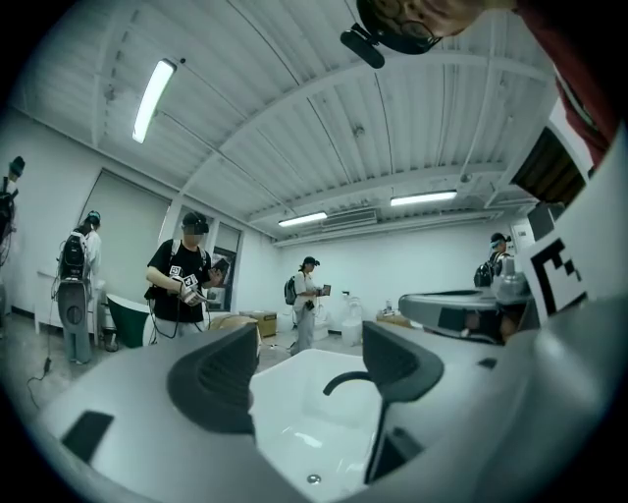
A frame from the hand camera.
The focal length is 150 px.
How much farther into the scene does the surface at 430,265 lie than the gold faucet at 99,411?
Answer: Can't see any gold faucet
Say the depth of the faucet.
Answer: 0.33 m
